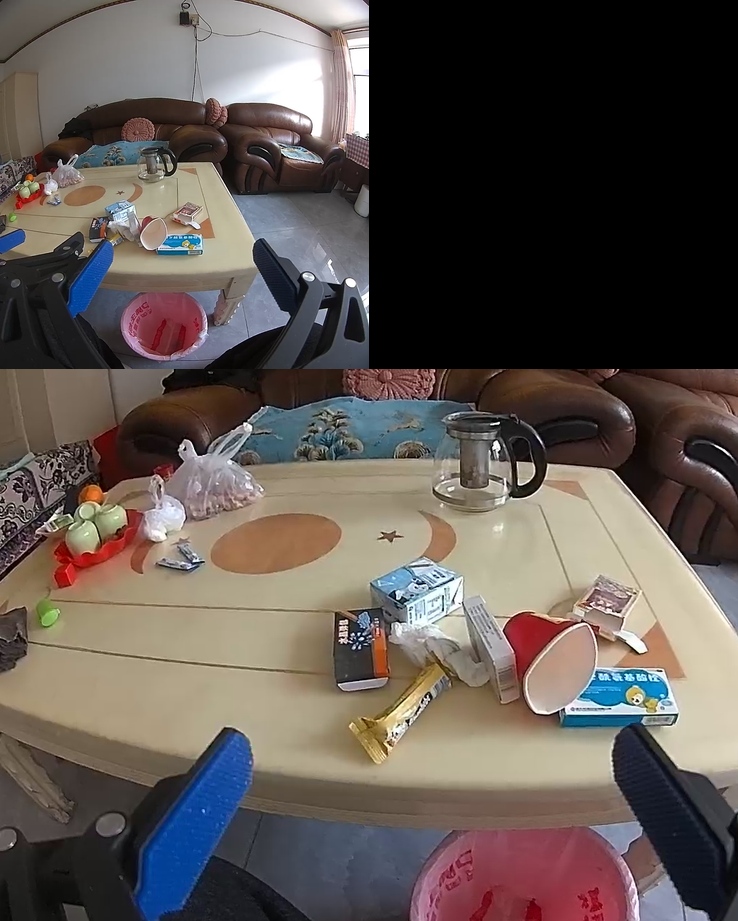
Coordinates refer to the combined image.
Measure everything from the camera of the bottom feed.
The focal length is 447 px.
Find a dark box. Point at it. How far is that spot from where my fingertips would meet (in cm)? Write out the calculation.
Where the fingertips would meet: pixel (434, 723), depth ≈ 13.1 cm
Dark box: pixel (360, 649), depth ≈ 41.5 cm
Forward = object depth − fingertip depth = 41.5 − 13.1 = 28.4 cm
Right of the fingertips ≈ -6.9 cm
Down from the fingertips ≈ 0.5 cm
Total distance = √(forward² + right² + down²) = √(28.4² + (-6.9)² + 0.5²) = 29.2 cm
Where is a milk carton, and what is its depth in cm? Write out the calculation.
Location: (415, 591)
Edges: (383, 609), (458, 574)
Size in the image = √((458 − 383)² + (609 − 574)²) = 83 px
Physical size ≈ 9.1 cm
Depth = focal length × physical size / size in the image = 447 × 9.1 / 83 = 49.0 cm
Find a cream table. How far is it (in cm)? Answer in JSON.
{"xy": [160, 664], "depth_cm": 43.0}
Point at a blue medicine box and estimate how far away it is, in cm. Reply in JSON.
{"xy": [621, 698], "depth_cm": 37.0}
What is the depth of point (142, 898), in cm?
5.4
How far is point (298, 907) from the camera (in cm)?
60.7
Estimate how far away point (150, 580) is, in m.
0.57
